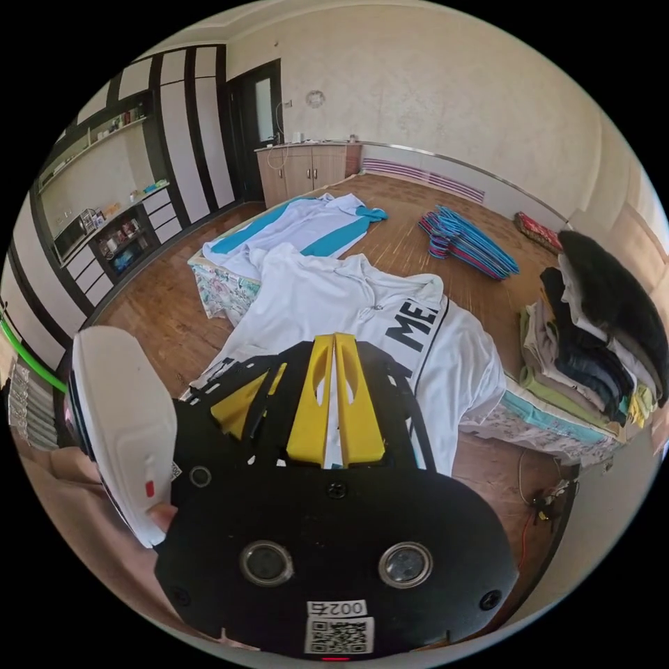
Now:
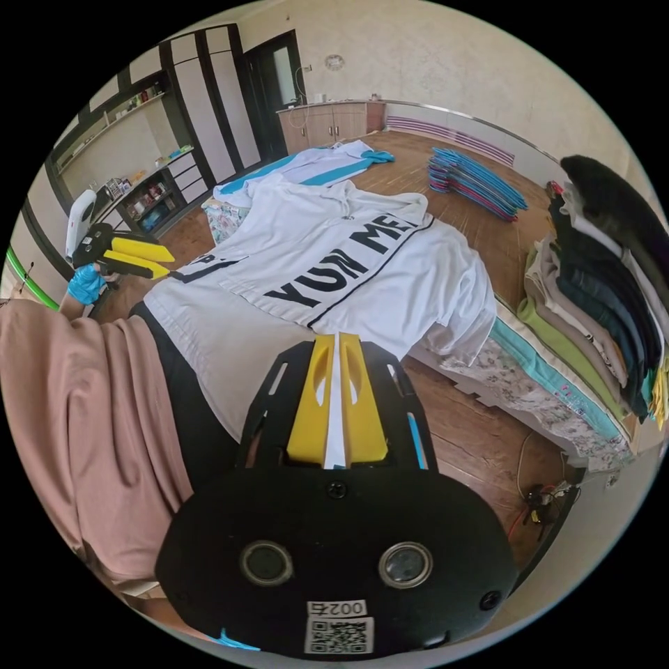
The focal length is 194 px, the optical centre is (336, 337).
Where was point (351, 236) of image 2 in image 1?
[387, 332]
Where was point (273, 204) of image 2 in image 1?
[287, 281]
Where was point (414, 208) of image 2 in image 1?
[431, 291]
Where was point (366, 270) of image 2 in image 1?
[411, 372]
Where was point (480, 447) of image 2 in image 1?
[484, 474]
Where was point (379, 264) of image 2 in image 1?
[419, 364]
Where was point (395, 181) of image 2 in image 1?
[398, 249]
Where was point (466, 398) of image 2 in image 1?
[466, 436]
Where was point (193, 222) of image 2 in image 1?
[167, 266]
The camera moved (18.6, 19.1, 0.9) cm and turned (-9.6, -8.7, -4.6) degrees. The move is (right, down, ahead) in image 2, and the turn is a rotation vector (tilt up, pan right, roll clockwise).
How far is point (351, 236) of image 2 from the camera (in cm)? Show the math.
In image 1: (387, 332)
Lens distortion: too large to triangulate
Depth by eye: about 49.0 cm
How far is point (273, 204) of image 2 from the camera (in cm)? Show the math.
In image 1: (287, 281)
Lens distortion: too large to triangulate
Depth by eye: about 61.3 cm
